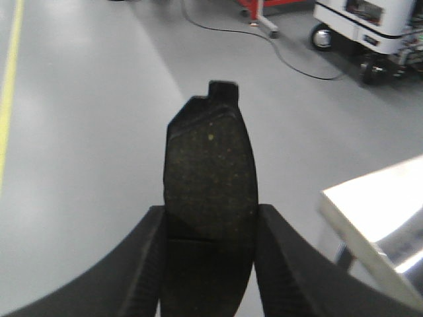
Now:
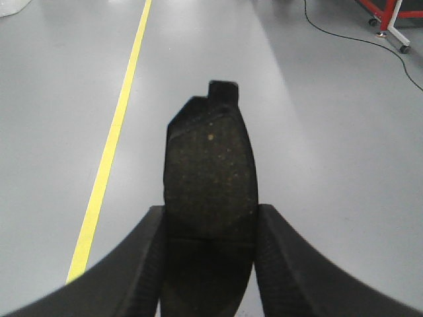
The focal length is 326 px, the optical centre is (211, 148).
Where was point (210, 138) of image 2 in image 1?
moved
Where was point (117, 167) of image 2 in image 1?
[3, 201]
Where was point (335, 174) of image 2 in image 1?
hidden
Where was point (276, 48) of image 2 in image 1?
[161, 49]
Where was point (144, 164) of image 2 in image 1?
[35, 190]
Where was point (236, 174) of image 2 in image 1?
moved
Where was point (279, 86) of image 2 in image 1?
[169, 85]
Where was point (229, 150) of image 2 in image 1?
moved
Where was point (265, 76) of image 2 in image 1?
[154, 77]
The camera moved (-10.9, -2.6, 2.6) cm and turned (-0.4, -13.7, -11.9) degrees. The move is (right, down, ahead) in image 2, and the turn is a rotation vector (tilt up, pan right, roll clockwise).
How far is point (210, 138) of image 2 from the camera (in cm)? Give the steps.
In image 1: it moved, so can't triangulate
Depth by eye ≈ 12.0 cm
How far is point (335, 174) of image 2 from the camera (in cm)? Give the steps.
In image 1: hidden, so can't triangulate
Depth by eye ≈ 150.4 cm
